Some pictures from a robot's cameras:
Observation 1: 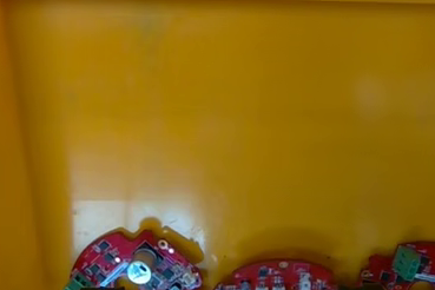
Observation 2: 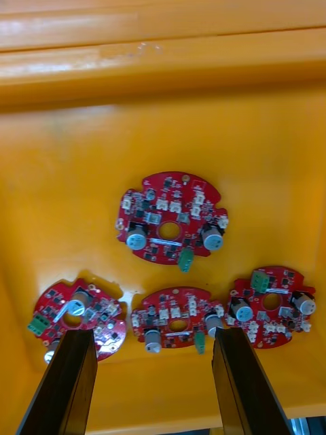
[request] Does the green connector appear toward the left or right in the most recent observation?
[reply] Left
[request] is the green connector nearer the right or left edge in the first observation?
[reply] Right
